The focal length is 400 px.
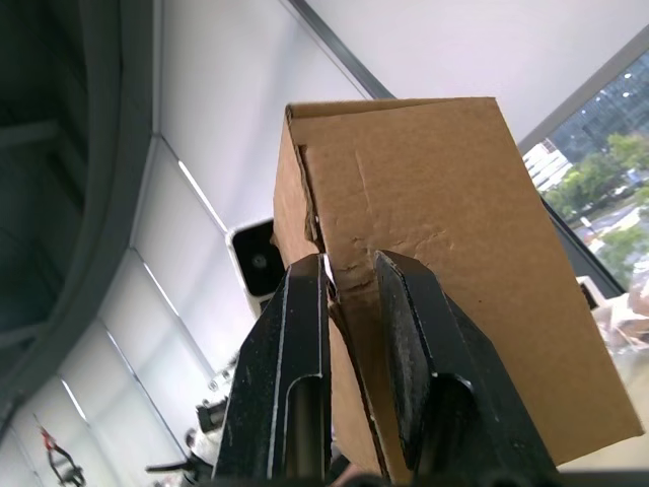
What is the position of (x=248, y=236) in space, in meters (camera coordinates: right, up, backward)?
(-0.044, 0.002, -0.228)

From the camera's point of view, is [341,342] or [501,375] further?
[341,342]

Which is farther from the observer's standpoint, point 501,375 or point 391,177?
point 391,177

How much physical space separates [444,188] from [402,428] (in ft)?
0.220

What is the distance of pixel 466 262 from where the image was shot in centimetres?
10.8

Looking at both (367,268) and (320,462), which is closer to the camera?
(320,462)

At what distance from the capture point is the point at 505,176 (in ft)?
0.394

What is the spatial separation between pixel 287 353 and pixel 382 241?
1.92 inches

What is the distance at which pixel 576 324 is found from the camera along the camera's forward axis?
10.8 cm

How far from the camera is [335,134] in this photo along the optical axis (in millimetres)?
114

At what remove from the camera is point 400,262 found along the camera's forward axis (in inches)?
3.42

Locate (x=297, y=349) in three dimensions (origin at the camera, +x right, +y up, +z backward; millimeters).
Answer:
(-5, -18, -65)

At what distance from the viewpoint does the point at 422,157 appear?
4.50 inches

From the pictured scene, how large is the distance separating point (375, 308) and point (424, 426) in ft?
0.125

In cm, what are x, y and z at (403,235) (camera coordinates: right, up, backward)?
(2.1, 0.1, -10.7)

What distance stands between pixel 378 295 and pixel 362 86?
4.276 ft

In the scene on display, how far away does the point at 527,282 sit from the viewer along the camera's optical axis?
11.2 cm

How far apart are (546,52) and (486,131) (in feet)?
3.012

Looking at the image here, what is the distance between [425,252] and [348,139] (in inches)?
1.51

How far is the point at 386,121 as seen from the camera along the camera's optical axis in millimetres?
116

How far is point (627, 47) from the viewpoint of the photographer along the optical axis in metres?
0.753
